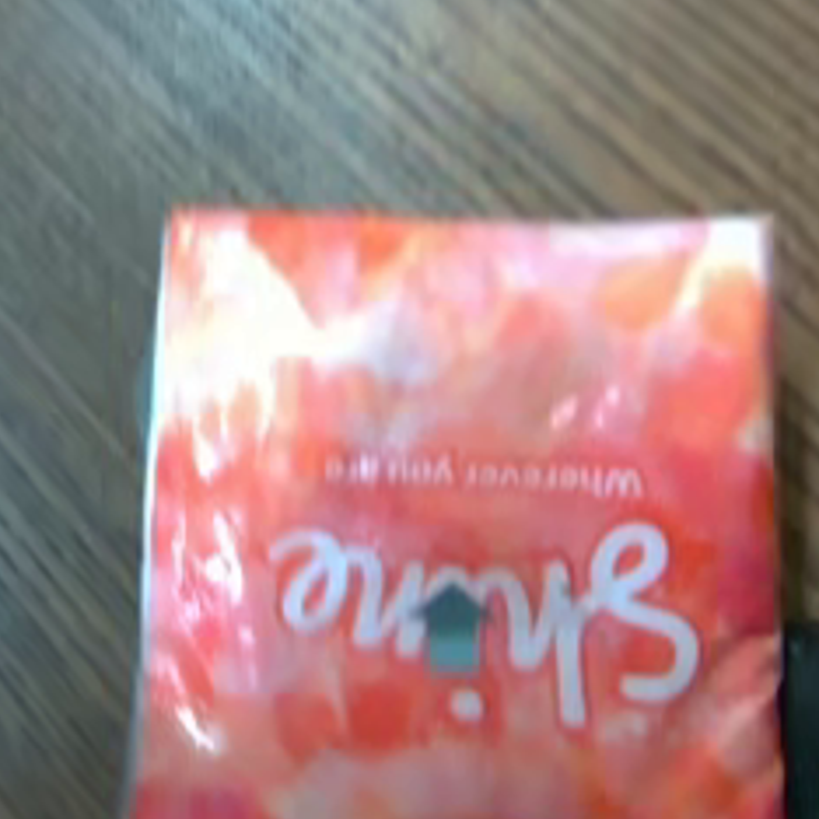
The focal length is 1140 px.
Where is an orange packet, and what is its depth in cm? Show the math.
Location: (460, 631)
Opposite edges: (148, 549), (775, 549)
Apparent size = 775 - 148 = 627 px
Actual size ~ 5.0 cm
Depth = focal length * actual size / apparent size = 1140 * 5.0 / 627 = 9.1 cm
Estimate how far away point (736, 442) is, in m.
0.089
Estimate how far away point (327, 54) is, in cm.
13.2
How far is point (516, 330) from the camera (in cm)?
9.3
